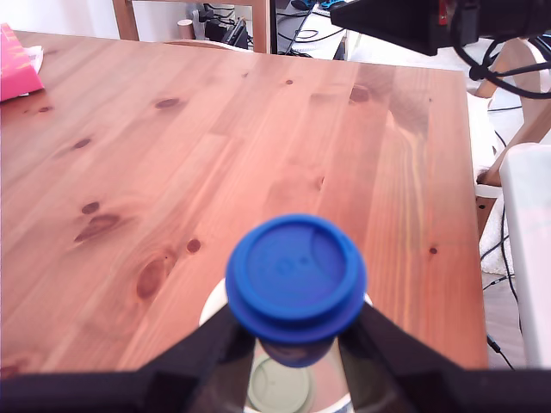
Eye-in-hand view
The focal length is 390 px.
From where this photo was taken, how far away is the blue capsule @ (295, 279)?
94 millimetres
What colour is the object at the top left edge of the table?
Pink
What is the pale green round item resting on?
Plate
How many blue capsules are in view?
Just one
